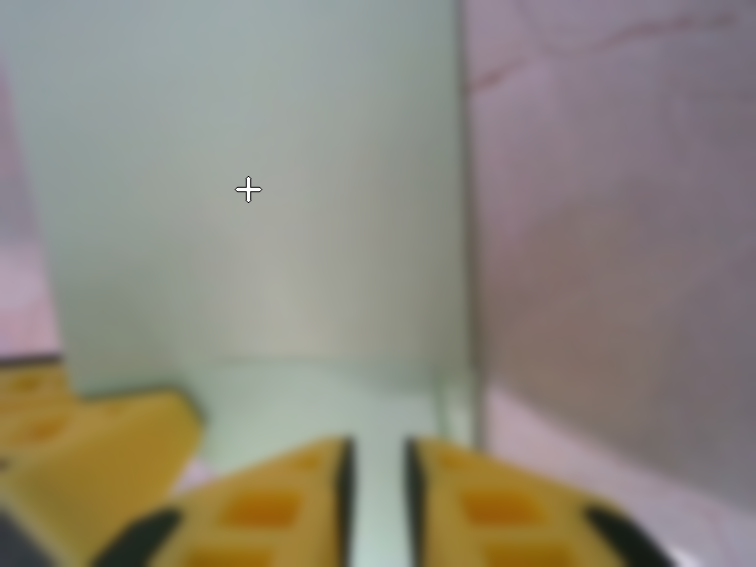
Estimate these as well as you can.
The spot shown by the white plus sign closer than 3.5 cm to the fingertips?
no
